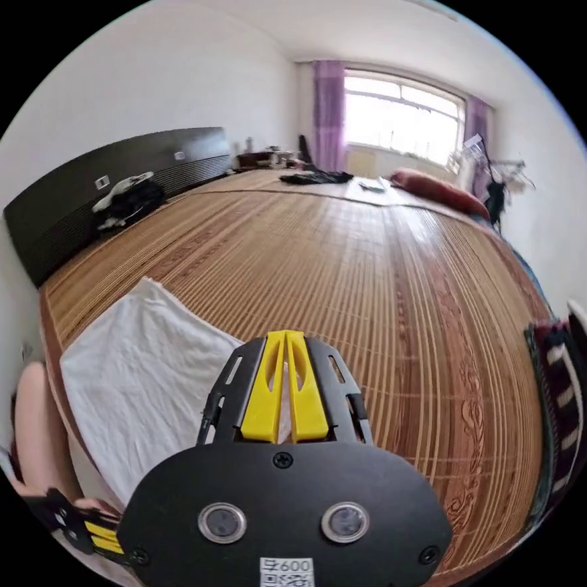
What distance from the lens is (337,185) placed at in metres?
1.19

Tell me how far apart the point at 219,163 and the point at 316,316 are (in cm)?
252.2

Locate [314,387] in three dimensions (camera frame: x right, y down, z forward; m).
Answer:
(0.009, 0.040, 0.074)

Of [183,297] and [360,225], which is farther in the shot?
[360,225]

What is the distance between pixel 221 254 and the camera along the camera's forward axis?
511mm

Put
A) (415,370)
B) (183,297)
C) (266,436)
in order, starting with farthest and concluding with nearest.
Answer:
1. (183,297)
2. (415,370)
3. (266,436)

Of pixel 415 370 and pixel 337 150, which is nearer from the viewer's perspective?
pixel 415 370

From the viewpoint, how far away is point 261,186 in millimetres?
1147

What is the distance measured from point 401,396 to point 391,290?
0.24 meters

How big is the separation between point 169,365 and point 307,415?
29.1cm

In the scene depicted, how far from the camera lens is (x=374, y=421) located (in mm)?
203

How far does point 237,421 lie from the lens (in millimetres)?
57

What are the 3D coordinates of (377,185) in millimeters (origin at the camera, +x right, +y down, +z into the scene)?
(656, -852, 1267)

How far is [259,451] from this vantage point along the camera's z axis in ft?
0.14

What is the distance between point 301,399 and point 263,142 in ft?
12.24

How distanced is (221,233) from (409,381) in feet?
2.20

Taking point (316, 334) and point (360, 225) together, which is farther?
point (360, 225)

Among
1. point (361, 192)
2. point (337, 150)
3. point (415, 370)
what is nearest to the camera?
point (415, 370)

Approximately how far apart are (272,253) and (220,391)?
0.47m

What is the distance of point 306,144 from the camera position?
3.79 metres

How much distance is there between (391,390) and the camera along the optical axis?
233mm

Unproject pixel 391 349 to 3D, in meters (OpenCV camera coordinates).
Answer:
(0.167, 0.092, 0.286)

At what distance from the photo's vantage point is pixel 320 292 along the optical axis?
0.39 metres
